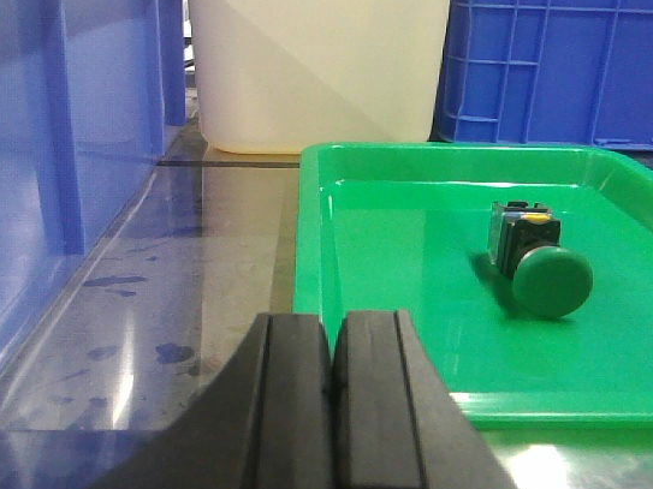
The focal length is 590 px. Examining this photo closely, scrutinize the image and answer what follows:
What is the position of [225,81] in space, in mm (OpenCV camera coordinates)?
(-89, -143, 512)

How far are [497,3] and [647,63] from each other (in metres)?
0.16

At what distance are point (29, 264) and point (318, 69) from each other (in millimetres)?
311

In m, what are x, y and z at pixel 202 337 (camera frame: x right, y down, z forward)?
(-0.058, 0.044, 0.285)

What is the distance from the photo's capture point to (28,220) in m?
0.27

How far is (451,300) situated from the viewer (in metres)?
0.32

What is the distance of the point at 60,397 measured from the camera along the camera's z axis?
0.24m

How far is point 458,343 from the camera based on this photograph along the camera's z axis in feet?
0.92

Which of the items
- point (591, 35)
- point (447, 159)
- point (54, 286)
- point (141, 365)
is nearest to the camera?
point (141, 365)

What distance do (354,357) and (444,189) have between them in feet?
1.29

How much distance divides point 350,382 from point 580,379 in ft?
0.67

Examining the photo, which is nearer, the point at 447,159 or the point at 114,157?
the point at 114,157

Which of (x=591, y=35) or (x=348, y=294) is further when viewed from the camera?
(x=591, y=35)

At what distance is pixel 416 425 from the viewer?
8.0 cm

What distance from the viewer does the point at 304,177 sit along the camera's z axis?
0.40 meters

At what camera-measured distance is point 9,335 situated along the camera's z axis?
26.2cm

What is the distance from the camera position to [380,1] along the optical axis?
0.49 meters

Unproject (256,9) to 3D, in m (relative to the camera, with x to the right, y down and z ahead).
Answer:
(-0.058, -0.196, 0.482)

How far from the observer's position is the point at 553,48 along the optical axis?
540 millimetres

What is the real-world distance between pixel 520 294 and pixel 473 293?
3.3cm

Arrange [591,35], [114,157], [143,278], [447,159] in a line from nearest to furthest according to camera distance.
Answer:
[143,278]
[114,157]
[447,159]
[591,35]

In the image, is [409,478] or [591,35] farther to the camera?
[591,35]

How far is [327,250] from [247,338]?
249mm
